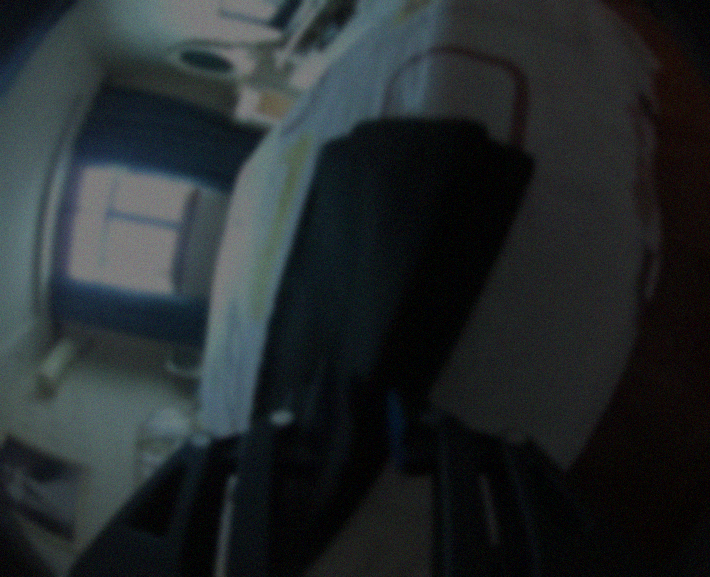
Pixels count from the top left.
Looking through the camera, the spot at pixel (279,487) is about 5.0 cm away.
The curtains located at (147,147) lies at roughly 189.6 cm from the camera.
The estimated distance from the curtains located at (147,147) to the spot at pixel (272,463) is 331.2 cm.
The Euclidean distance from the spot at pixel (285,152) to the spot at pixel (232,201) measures 117.5 cm.
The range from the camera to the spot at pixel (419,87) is 12.2 cm.
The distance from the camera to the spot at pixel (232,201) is 135.6 cm.
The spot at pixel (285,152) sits 38.7 cm from the camera.
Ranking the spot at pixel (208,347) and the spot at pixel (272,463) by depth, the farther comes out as the spot at pixel (208,347).
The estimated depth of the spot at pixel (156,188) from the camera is 228.6 cm.
